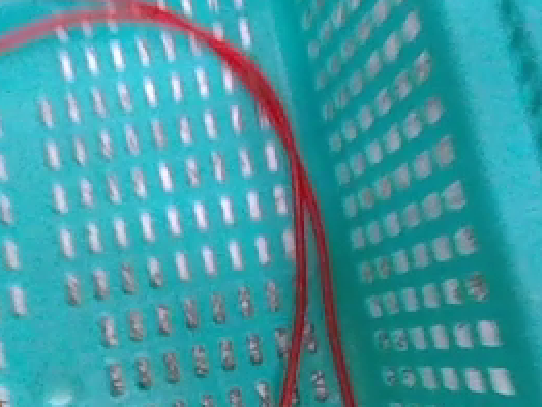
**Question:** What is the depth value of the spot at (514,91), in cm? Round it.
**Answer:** approx. 17 cm

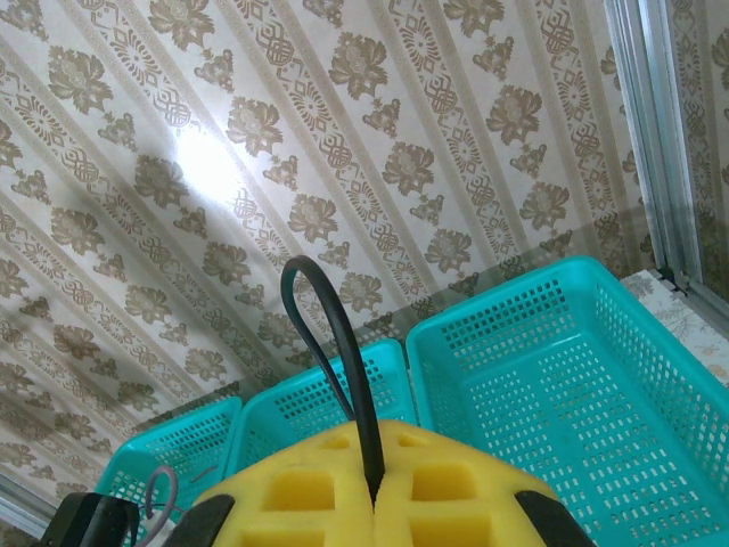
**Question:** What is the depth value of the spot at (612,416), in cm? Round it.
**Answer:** approx. 50 cm

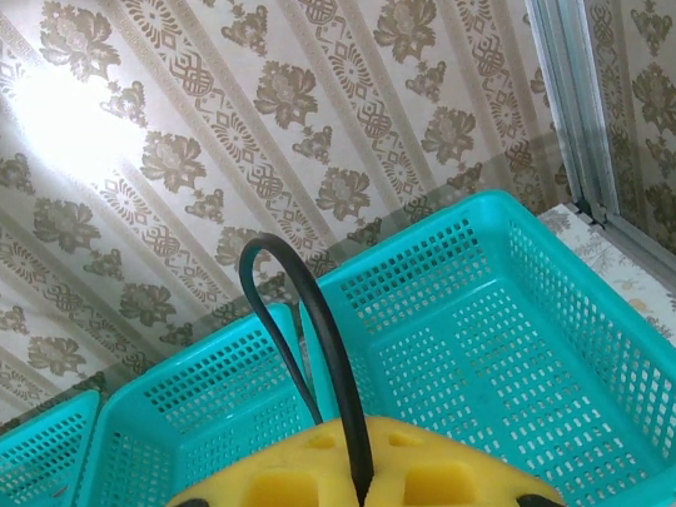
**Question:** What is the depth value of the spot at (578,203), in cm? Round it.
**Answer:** approx. 63 cm

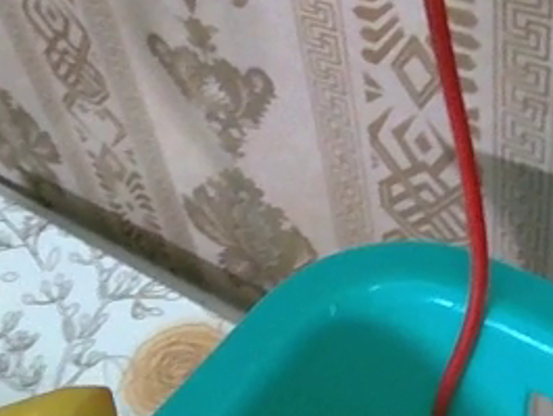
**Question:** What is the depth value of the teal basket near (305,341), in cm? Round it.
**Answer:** approx. 16 cm

